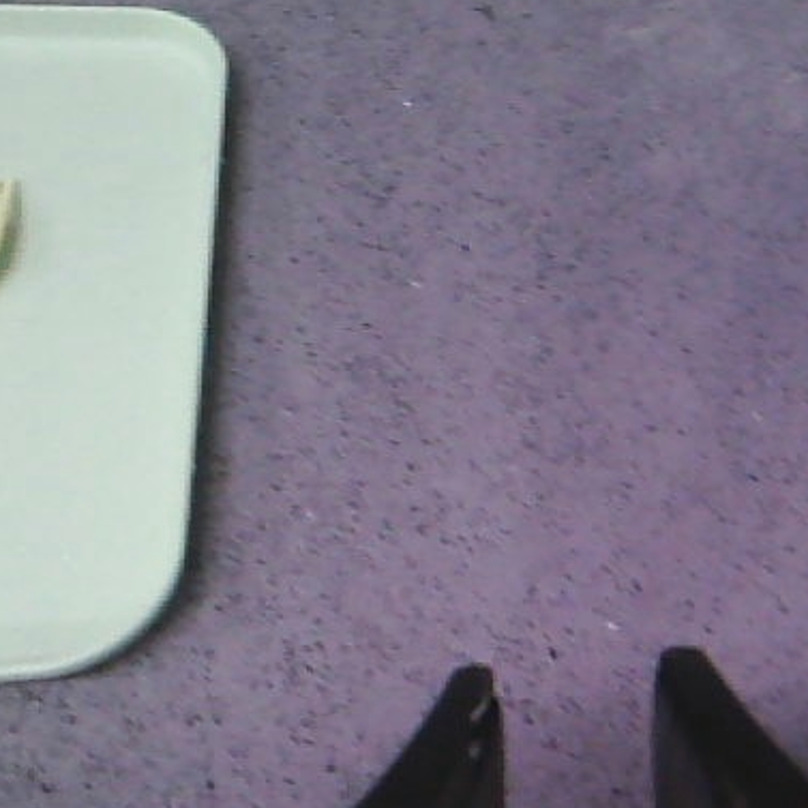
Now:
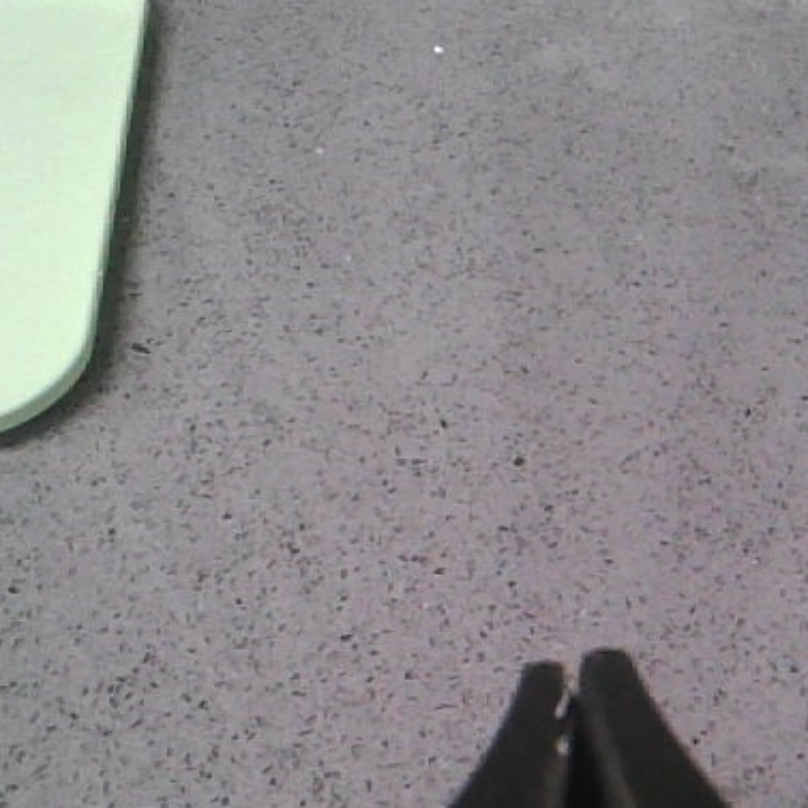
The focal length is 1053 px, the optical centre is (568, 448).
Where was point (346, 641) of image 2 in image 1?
out of view
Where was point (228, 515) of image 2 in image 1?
[331, 767]
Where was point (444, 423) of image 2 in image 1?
[554, 656]
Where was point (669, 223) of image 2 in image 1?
[788, 400]
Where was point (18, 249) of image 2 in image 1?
[97, 407]
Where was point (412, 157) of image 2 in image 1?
[515, 297]
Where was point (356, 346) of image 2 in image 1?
[461, 549]
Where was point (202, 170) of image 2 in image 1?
[291, 304]
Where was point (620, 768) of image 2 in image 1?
on the gripper
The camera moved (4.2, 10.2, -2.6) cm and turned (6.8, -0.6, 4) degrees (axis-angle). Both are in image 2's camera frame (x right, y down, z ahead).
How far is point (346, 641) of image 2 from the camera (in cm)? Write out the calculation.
Match in image 1: out of view, so can't triangulate
Estimated depth: about 27.0 cm
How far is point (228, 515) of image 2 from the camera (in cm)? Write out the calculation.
Match in image 1: (331, 767)
Lens distortion: small
Corrected for the turn = (331, 767) rotated by (-6.8, 0.6, -4) degrees = (360, 925)
Shift in y = 925 - 515 = 410 px
Pixels from centre = 925 - 448 = 477 px
Depth = (focal length * move down - pixels from centre * move ahead) / shift = (1053 * 10.2 - 477 * (-2.6)) / 410 = (10740.6 - (-1240.2)) / 410 = 11980.8 / 410 = 29.2 cm
